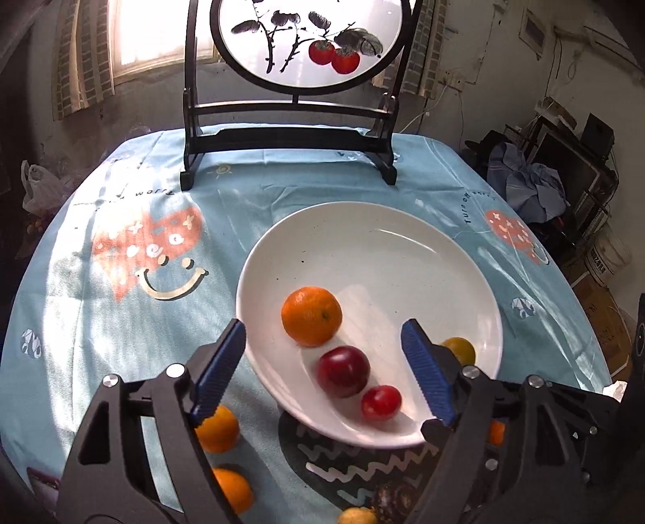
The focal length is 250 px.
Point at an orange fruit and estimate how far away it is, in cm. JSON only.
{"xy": [312, 315], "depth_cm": 18.0}
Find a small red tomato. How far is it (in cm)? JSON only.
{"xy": [381, 401], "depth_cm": 14.6}
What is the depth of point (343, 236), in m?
0.279
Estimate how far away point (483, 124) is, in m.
1.028
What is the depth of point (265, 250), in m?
0.226
